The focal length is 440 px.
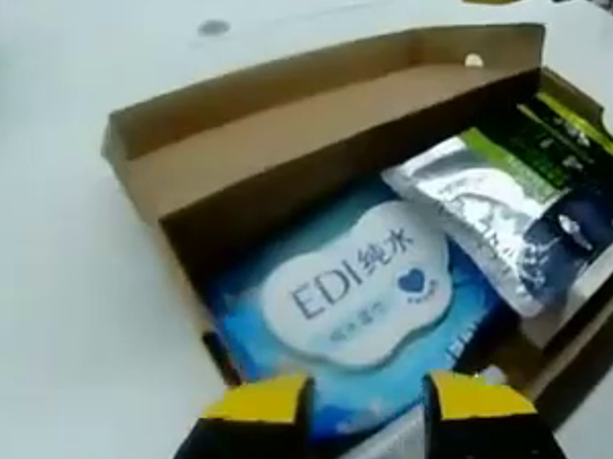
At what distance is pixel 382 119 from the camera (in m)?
0.233

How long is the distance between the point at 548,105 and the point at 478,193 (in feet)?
0.384

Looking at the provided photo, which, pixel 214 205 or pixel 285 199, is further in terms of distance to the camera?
pixel 285 199

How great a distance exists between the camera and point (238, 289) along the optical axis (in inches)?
9.13

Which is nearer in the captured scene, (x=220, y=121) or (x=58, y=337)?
(x=58, y=337)

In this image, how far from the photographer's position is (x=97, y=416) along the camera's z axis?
216 millimetres

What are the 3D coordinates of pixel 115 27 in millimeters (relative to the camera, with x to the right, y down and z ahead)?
(-267, -260, 498)

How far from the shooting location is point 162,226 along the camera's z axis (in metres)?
0.192

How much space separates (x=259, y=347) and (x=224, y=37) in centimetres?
38.3

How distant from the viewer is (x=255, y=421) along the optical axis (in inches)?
3.60

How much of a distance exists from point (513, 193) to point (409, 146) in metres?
0.070

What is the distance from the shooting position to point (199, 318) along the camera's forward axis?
0.159 metres

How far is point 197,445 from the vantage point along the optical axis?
80mm

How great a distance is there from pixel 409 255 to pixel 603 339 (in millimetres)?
154

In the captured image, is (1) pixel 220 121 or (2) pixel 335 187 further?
(1) pixel 220 121

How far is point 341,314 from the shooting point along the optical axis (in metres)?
0.221

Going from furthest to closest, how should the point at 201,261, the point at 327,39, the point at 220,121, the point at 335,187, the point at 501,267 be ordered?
the point at 327,39 > the point at 220,121 > the point at 335,187 > the point at 201,261 > the point at 501,267

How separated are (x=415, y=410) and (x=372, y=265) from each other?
8.2 cm

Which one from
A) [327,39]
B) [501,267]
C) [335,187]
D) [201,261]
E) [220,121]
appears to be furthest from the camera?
[327,39]

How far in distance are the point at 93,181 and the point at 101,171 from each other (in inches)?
0.47

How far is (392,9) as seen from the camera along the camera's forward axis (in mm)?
523

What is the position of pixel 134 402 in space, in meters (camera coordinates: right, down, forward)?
(-0.102, 0.101, 0.224)

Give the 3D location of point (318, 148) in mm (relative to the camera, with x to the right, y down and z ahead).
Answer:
(6, -41, 219)
